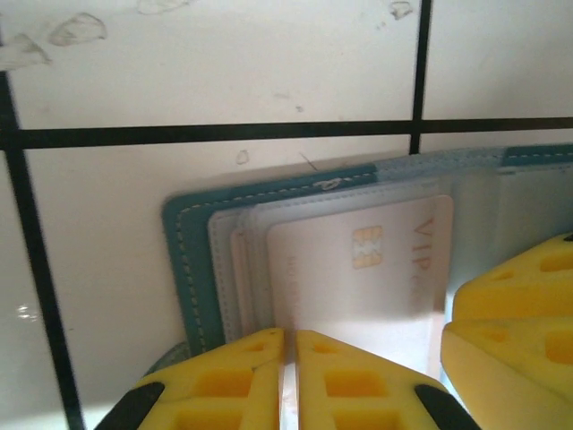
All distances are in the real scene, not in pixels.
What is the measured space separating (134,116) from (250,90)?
27mm

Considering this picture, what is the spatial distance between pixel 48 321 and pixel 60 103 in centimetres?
5.0

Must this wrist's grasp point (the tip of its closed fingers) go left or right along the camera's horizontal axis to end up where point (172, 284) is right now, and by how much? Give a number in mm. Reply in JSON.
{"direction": "left", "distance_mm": 30}

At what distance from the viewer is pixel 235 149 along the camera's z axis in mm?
87

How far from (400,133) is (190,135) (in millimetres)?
59

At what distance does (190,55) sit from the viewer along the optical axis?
78mm

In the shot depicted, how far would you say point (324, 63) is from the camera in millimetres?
89

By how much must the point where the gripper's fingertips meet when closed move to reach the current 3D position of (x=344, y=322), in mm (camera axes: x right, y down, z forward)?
(16, -3, 10)

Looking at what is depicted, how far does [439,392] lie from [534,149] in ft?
0.32

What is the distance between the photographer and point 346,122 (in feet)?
0.31

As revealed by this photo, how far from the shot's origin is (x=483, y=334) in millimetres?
80

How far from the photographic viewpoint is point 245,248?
0.299 feet

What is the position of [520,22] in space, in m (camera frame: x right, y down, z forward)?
(0.071, -0.058, 0.105)

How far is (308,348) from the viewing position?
7.7cm

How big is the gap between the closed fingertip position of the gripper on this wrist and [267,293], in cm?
1.5

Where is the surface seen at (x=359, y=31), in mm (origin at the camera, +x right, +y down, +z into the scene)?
(19, -47, 90)

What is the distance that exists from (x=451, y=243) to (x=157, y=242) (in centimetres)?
8.9

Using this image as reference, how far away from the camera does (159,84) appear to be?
0.08 meters

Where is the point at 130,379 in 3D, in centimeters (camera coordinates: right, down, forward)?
(-4.1, 4.3, 9.4)

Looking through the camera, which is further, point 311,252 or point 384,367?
point 311,252

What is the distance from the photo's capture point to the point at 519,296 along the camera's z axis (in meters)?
0.09

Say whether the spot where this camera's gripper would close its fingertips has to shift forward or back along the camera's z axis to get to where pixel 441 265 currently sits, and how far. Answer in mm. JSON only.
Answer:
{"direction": "forward", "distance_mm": 18}

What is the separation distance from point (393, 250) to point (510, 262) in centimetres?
3.6

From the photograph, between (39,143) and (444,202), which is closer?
(39,143)
